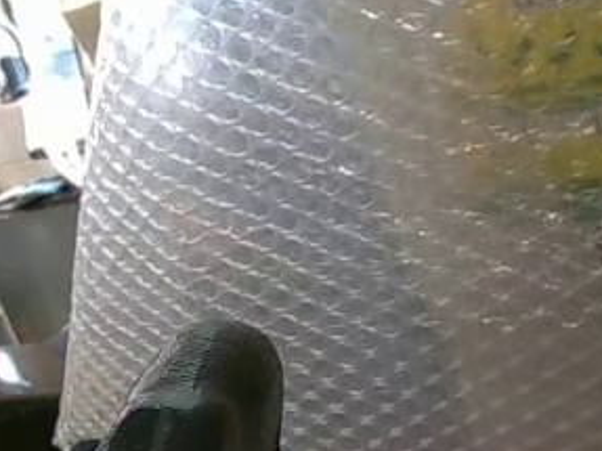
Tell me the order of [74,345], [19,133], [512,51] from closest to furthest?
[512,51] → [74,345] → [19,133]

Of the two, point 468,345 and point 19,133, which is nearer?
point 468,345

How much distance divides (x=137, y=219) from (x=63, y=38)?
27.72 inches

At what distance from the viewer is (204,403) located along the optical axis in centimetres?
7.7

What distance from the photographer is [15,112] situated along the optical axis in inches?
38.13

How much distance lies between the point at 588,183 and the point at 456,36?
2.10 inches

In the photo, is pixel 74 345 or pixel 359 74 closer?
pixel 359 74

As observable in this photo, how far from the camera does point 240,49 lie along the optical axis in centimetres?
24.9

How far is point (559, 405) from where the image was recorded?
0.814ft

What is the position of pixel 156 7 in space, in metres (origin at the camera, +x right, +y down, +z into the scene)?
(-0.040, -0.061, 0.252)

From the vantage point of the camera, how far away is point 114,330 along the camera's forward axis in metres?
0.31

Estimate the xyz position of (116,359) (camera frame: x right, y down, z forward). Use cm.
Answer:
(-6.5, 4.8, 31.0)

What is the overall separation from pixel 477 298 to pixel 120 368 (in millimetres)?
135

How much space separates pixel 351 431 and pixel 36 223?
76.1cm

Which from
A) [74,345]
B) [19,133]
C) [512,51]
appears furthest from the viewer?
[19,133]

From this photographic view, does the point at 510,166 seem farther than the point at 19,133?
No

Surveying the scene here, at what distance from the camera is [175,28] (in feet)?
0.82

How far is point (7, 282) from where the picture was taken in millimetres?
990

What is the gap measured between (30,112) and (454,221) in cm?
80.0

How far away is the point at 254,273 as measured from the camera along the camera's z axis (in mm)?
274

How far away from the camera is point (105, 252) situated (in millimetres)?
298

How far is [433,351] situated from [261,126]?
85mm

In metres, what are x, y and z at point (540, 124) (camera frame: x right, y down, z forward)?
(0.064, -0.027, 0.226)
